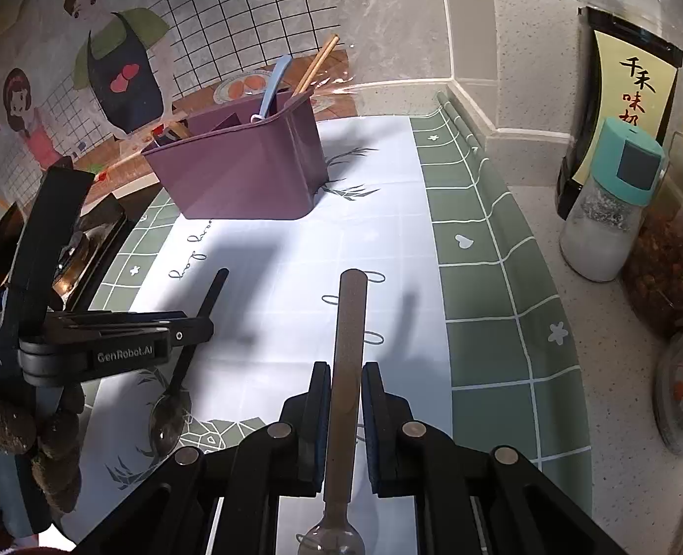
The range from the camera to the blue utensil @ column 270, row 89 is 25.0 centimeters.
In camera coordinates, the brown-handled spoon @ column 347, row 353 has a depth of 10.4 centimeters.
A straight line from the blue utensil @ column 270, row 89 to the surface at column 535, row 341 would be 30.6 centimeters long.
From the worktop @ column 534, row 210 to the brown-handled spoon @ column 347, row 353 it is 23.9 centimeters.
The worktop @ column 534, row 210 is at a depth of 23.6 centimeters.
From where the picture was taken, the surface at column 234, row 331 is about 21.6 centimeters away.
